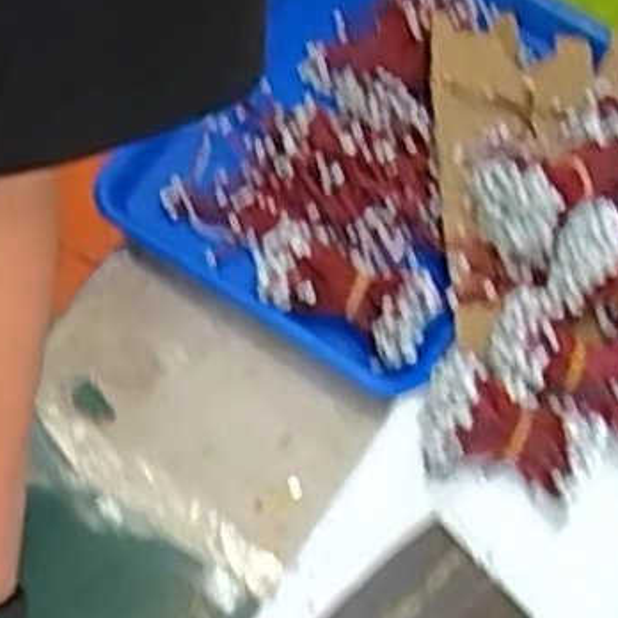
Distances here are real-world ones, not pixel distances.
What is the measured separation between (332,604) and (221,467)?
109 mm

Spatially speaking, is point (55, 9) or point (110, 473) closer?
point (55, 9)

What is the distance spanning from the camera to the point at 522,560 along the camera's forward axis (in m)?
0.685

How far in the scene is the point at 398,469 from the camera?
69.1 centimetres

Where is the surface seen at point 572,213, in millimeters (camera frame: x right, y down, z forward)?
(160, -57, 739)

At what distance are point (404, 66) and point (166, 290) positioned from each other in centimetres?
22.6

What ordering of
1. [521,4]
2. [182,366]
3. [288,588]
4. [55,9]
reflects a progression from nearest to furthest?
[55,9], [288,588], [182,366], [521,4]

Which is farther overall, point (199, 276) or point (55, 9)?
point (199, 276)

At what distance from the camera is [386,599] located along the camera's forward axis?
656 mm

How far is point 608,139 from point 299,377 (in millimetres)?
241

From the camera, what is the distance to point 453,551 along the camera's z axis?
0.666 meters

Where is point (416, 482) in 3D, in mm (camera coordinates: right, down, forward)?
(62, 101, 688)

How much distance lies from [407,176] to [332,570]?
0.865ft

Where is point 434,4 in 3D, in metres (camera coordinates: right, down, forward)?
(0.086, -0.211, 0.848)

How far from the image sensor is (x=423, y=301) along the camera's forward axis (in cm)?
72.9

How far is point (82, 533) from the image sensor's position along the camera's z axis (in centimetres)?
67.9

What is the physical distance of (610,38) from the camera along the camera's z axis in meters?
0.842

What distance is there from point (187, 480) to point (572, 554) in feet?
0.753

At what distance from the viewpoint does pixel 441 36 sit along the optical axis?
0.822 m

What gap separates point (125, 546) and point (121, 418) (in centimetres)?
7.9

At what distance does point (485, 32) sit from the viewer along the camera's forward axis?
0.835m

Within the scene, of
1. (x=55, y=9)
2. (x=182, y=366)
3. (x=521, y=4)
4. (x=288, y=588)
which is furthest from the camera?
(x=521, y=4)
